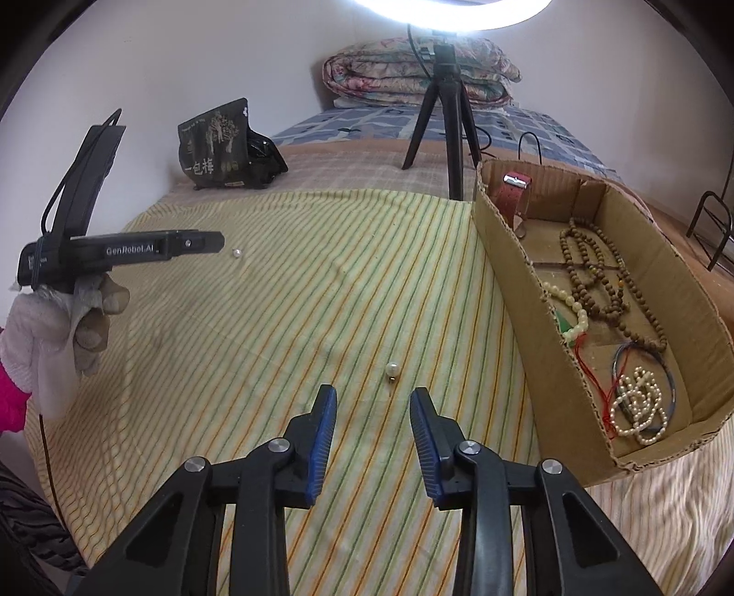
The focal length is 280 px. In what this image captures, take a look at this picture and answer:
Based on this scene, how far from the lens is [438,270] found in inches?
8.48

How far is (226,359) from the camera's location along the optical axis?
0.602ft

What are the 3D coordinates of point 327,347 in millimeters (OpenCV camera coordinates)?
(-27, 19, 181)

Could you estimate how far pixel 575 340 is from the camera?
15.0 centimetres

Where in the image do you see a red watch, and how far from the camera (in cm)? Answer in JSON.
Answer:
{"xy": [514, 197], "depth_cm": 18.6}

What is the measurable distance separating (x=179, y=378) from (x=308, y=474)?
0.17 metres

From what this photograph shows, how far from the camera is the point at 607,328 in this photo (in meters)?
0.15

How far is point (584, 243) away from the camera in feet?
0.71

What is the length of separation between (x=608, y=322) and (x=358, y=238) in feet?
0.75

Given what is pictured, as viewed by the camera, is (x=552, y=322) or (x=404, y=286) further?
(x=404, y=286)

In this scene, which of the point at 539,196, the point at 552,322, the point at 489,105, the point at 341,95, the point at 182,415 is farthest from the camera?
the point at 341,95

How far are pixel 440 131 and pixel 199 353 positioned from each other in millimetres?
688

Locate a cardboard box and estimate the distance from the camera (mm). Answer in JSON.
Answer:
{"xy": [508, 247], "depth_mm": 149}

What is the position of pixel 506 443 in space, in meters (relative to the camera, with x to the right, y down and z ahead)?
(0.074, 0.067, 0.129)

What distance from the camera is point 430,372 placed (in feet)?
0.53

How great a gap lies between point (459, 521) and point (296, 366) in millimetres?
133

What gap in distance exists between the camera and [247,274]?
0.24 m

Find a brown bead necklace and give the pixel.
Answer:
[597,274]

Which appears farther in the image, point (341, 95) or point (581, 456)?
point (341, 95)

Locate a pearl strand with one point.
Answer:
(637,403)

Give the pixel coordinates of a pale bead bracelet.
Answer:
(576, 308)

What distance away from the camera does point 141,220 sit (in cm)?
38.4
